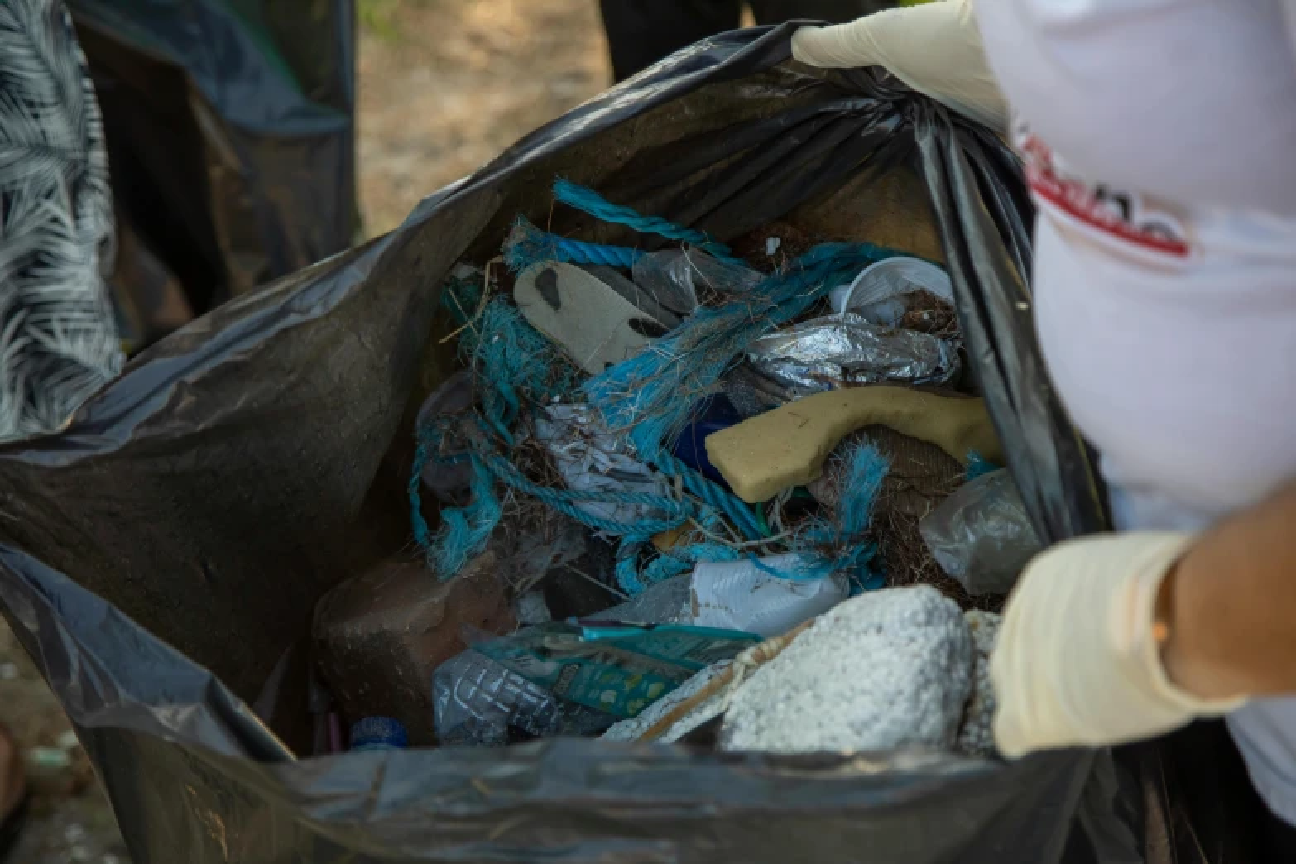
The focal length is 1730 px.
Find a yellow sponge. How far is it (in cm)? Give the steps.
Location: (836, 417)
Opposite edges: (707, 454), (988, 414)
Size in pixels = sqrt((988 - 707)^2 + (454 - 414)^2) = 284 px
True size: about 17.0 cm
Depth = focal length * true size / size in pixels = 1730 * 17.0 / 284 = 103.6 cm
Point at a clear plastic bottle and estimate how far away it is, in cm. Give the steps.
Location: (500, 705)
Opposite edges: (432, 692), (609, 725)
Size in pixels = sqrt((609 - 432)^2 + (725 - 692)^2) = 180 px
True size: about 10.8 cm
Depth = focal length * true size / size in pixels = 1730 * 10.8 / 180 = 103.8 cm
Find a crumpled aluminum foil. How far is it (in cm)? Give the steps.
Location: (851, 355)
Opposite edges: (747, 353), (957, 356)
Size in pixels = sqrt((957 - 747)^2 + (356 - 353)^2) = 210 px
True size: about 13.1 cm
Depth = focal length * true size / size in pixels = 1730 * 13.1 / 210 = 107.9 cm
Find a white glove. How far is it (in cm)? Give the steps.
Location: (1089, 649)
Opposite edges: (1053, 748), (1132, 533)
Size in pixels = sqrt((1132 - 1053)^2 + (748 - 533)^2) = 229 px
True size: about 9.6 cm
Depth = focal length * true size / size in pixels = 1730 * 9.6 / 229 = 72.5 cm
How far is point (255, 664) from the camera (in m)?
1.054
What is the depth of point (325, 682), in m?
1.118
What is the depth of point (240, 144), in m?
1.395
